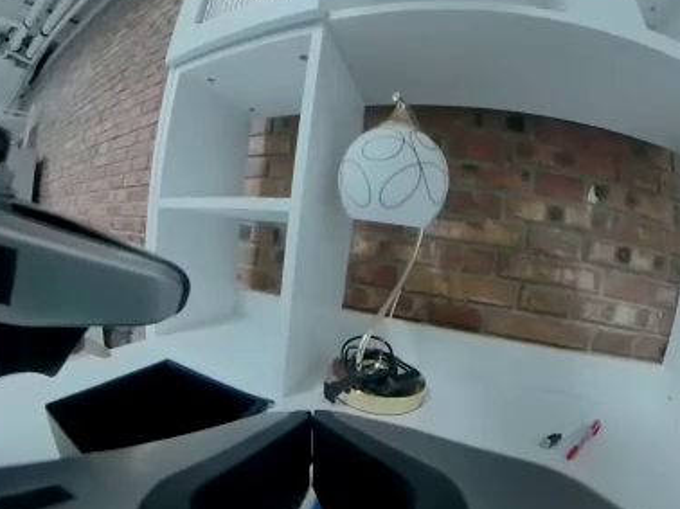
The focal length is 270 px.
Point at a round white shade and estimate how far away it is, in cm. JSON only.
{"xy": [394, 173], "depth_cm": 25.8}
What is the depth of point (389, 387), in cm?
32.1
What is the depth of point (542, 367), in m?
0.396
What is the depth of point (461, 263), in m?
0.515
